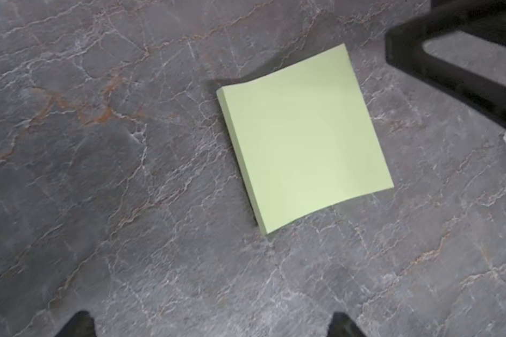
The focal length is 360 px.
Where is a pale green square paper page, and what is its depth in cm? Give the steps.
Position in the image: (309, 155)
Edge pixels: (279, 71), (327, 206)
Span in pixels = √((327 − 279)² + (206 − 71)²) = 143 px
True span ≈ 7.6 cm
Depth = focal length × true span ÷ span in pixels = 360 × 7.6 ÷ 143 = 19.1 cm
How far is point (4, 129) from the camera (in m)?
0.168
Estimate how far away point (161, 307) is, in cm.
17.2
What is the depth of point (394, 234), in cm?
21.9
